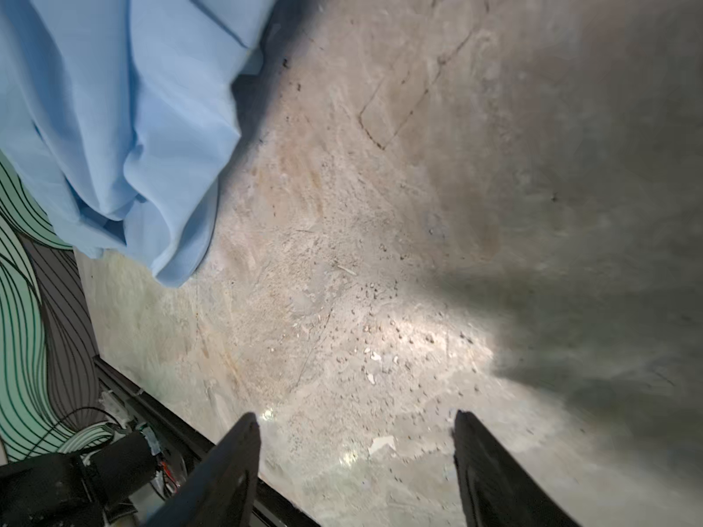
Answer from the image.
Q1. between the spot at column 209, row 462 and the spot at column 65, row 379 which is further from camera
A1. spot at column 65, row 379

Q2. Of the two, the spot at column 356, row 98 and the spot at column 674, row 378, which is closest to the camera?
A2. spot at column 674, row 378

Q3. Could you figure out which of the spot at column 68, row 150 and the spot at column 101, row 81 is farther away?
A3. spot at column 68, row 150

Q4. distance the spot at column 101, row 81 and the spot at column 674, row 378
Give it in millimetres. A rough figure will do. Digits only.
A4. 235

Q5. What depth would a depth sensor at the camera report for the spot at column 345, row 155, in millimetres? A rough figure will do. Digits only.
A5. 134

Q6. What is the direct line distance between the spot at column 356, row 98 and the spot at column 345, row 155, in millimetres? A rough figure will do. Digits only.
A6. 22

